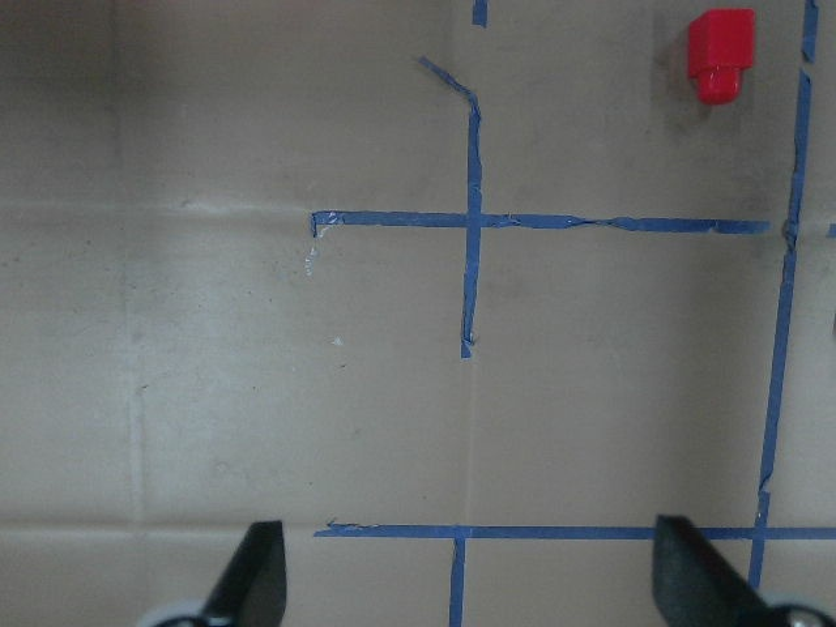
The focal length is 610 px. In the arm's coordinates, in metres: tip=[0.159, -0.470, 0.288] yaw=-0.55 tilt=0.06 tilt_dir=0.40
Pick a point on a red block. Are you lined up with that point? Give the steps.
Red block: pixel (721, 35)
Where the gripper would land: (425, 365)
Error right in the image ~ 0.199 m
Error up in the image ~ 0.221 m
Image right, in the arm's axes = (cos(yaw), sin(yaw)) = (cos(-0.55), sin(-0.55)) = (0.853, -0.523)
Image up, in the arm's axes = (-sin(yaw), cos(yaw)) = (0.523, 0.853)
Move = error right * image right + error up * image up = 0.199 * (0.853, -0.523) + 0.221 * (0.523, 0.853) = (0.285, 0.084) m
Goal = tip + move = (0.159, -0.470) + (0.285, 0.084) = (0.444, -0.386) m
Length of the move = sqrt(0.285**2 + 0.084**2) = 0.297 m
Lined up (within 0.02 m)? 0.297 >= 0.02, so no
